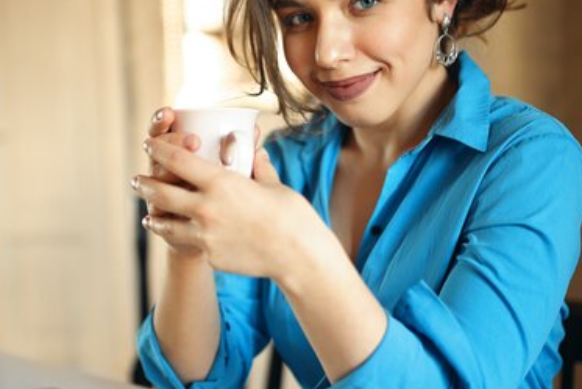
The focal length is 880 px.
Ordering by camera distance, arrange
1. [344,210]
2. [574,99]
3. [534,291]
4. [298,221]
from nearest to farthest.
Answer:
1. [298,221]
2. [534,291]
3. [344,210]
4. [574,99]

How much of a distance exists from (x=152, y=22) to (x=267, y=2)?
229 cm

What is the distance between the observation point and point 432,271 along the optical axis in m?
1.00

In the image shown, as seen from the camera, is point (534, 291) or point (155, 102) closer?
point (534, 291)

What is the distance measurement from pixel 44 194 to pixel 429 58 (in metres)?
2.58

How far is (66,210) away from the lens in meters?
3.44

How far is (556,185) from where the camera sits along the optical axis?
3.16 feet

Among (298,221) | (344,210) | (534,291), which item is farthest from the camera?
(344,210)

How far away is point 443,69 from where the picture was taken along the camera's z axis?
3.97 ft

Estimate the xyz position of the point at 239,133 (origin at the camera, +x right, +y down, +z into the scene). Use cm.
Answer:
(-4, -5, 73)

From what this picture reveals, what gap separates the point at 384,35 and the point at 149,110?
249 centimetres

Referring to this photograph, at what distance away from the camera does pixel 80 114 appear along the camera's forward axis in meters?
3.41

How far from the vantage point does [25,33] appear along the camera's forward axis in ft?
11.1

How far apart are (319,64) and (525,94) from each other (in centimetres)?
195

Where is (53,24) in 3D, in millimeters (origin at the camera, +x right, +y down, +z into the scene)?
(-920, -661, 3380)

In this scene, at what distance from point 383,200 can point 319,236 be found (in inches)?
16.5

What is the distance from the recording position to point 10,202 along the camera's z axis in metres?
3.39

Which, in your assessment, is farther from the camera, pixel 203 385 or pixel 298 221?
pixel 203 385

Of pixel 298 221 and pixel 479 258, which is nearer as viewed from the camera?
pixel 298 221

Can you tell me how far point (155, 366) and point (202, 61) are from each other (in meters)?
2.34

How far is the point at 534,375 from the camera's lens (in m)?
1.07

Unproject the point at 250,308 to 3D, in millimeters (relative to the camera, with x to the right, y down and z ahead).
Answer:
(-54, 152, 1178)

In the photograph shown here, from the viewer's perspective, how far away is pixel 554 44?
2950mm
